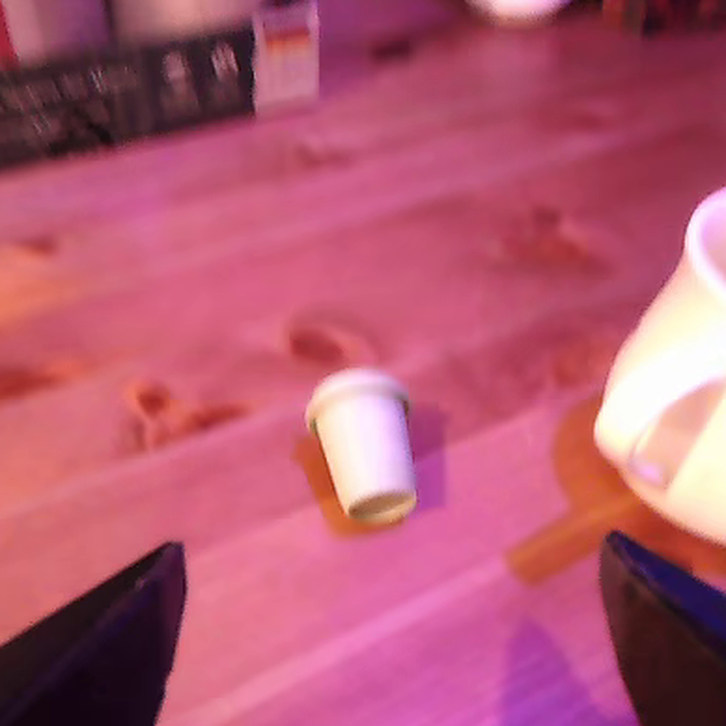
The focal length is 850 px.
Before I do anything, I need to know how wide the coffee capsule is.

approximately 2.8 centimetres

Find the distance between the coffee capsule and the camera.

approximately 26.3 centimetres

What would the coffee capsule measure tip to tip?

approximately 5.0 centimetres

